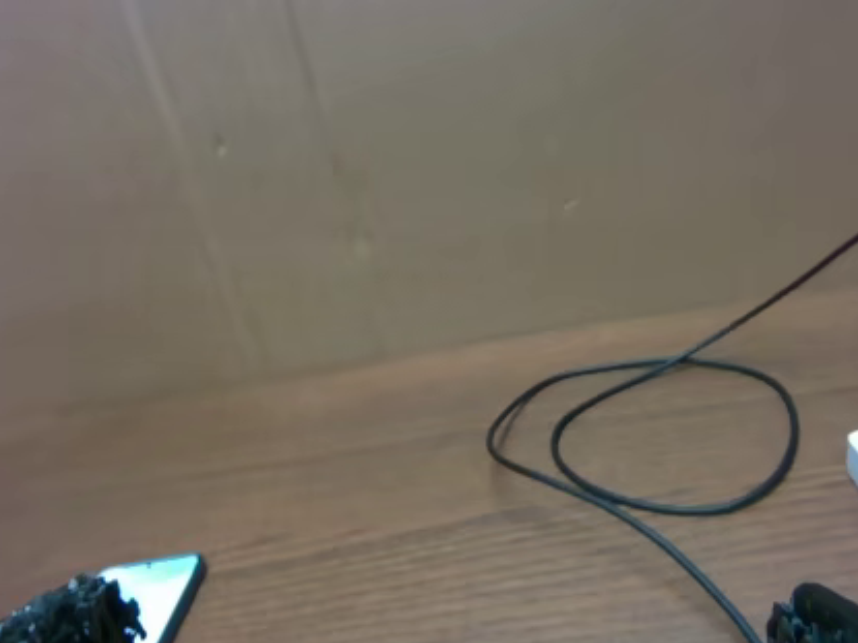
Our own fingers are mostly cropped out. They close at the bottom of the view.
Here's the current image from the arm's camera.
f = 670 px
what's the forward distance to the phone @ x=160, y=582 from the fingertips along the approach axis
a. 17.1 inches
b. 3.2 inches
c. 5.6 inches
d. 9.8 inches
d

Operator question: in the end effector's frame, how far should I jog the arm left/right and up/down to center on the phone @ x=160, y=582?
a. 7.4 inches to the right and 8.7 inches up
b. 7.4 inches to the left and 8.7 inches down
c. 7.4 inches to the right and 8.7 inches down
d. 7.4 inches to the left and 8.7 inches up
b

